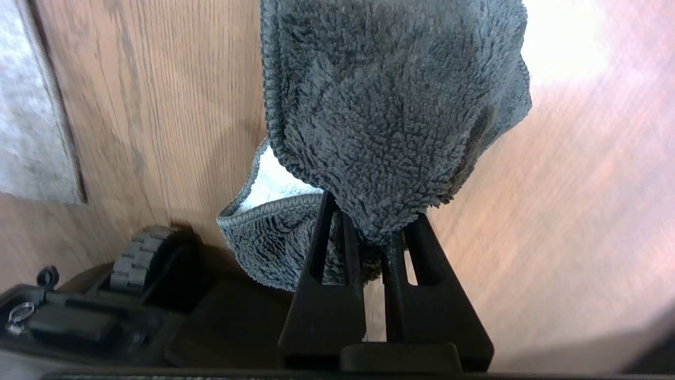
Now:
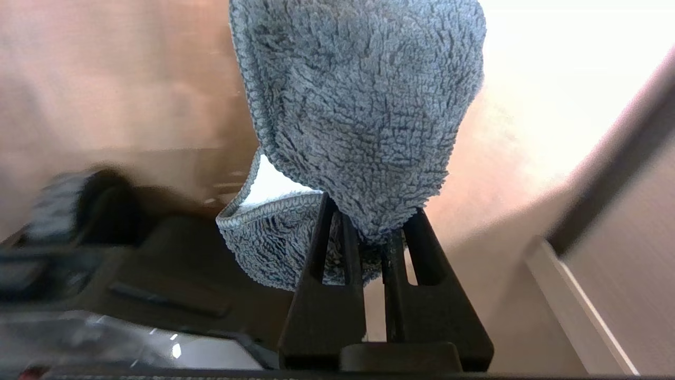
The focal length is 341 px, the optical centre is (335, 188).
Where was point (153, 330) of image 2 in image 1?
out of view
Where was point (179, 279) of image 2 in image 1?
[224, 355]
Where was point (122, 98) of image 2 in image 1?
[211, 172]
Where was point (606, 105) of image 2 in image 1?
out of view
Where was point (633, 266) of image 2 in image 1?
out of view
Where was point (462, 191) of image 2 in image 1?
[518, 307]
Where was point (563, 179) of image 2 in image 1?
[640, 318]
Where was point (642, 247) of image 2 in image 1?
out of view
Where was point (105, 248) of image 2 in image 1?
[169, 312]
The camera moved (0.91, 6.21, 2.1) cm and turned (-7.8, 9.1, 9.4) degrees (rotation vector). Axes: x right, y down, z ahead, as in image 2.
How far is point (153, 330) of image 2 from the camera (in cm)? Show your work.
In image 1: out of view, so can't triangulate
Estimated depth ≈ 31.7 cm
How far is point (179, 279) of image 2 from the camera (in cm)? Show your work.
In image 1: (224, 355)
Lens distortion: small
Corrected for the turn = (224, 355) rotated by (7.8, -9.1, -9.4) degrees = (195, 329)
Disparity in y = 329 - 279 = 50 px
Pixels from centre = 329 - 188 = 141 px
Depth = (focal length × move down - pixels from centre × move ahead) / disparity = (341 × 6.21 - 141 × 2.1) / 50 = (2117.61 - 296.1) / 50 = 1821.51 / 50 = 36.4 cm
